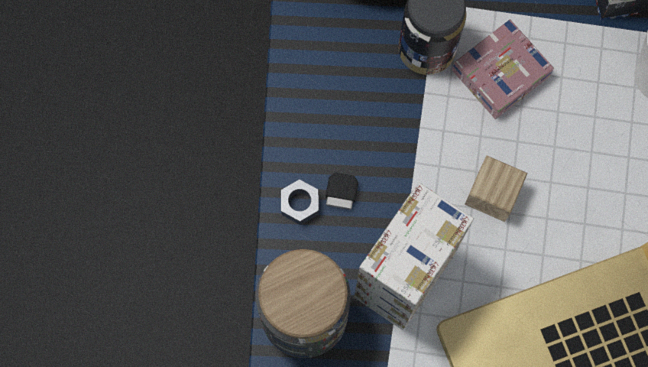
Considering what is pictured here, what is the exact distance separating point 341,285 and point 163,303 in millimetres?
801

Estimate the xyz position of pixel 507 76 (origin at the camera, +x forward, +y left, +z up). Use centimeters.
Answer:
(130.2, -19.5, 11.4)

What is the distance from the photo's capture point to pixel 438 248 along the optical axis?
111.1 cm

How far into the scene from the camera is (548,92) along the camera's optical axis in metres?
1.33

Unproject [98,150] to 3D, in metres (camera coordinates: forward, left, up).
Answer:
(1.944, 0.357, 0.053)

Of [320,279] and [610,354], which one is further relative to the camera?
[610,354]

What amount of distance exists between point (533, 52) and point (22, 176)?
94.6 centimetres

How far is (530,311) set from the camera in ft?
4.12

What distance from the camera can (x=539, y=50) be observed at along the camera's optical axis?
133.9 cm

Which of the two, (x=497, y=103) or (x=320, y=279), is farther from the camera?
(x=497, y=103)

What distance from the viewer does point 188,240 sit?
1.91 metres

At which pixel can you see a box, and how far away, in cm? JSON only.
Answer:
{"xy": [411, 255], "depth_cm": 110.9}

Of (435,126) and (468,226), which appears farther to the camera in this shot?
(435,126)

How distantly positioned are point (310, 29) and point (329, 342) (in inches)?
14.11

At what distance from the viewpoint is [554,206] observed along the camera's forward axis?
1295mm

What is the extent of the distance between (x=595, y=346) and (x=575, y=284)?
0.219ft

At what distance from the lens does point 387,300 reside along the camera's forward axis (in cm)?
116.5

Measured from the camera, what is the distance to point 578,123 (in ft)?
4.33
